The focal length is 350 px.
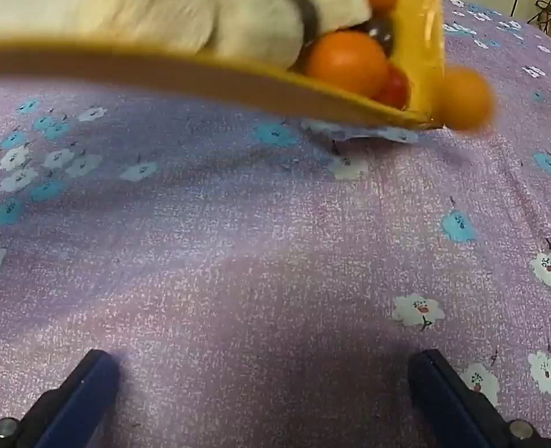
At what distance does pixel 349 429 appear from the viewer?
95mm

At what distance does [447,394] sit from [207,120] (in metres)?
0.177

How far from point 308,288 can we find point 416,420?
62 millimetres

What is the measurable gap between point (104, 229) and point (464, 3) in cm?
68.5

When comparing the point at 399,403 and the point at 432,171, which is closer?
the point at 399,403

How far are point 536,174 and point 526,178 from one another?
16 millimetres

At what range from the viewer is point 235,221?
14.6 centimetres

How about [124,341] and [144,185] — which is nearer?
[124,341]

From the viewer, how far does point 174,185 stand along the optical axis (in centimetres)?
15.9

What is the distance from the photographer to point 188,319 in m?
0.117

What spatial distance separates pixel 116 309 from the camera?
11.8 cm

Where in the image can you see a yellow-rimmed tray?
(51,58)

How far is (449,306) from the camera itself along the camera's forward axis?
4.84 inches

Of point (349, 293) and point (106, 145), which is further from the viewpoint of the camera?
point (106, 145)

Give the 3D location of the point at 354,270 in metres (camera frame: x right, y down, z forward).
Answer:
(0.030, 0.018, 0.132)

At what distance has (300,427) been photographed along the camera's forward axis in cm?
9.5

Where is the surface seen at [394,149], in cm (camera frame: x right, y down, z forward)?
(6.4, -4.1, 18.0)

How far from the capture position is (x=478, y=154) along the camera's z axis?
18.5 cm
